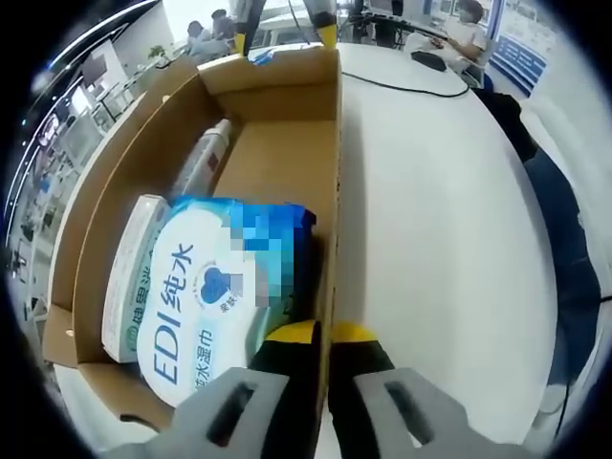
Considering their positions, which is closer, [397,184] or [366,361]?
[366,361]

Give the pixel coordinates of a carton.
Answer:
(132, 277)

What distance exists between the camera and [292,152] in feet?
0.60

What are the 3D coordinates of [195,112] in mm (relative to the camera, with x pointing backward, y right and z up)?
(-153, -126, 123)

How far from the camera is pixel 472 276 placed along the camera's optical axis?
132 mm

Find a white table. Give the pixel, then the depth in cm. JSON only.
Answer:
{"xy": [441, 220], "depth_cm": 15.4}

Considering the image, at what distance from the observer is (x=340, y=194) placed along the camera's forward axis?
16.8 cm

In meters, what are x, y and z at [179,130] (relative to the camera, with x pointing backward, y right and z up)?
(-0.138, -0.129, 0.095)

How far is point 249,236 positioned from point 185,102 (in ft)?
0.55

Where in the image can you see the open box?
(336, 191)

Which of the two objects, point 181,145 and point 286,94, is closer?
point 181,145

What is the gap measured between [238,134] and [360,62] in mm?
312

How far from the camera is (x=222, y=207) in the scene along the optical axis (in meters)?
0.10

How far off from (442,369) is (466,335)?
1.34 inches

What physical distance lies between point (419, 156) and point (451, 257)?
11.1cm

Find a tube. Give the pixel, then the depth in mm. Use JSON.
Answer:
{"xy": [203, 157], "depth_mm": 153}

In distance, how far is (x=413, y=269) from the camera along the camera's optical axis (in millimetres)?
139

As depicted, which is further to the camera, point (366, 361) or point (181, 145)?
point (181, 145)

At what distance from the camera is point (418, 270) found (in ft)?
0.46

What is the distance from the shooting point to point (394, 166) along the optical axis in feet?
0.59

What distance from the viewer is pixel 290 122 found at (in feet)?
0.67

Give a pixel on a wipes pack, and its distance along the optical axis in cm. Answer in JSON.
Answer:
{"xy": [206, 295], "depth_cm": 7.5}
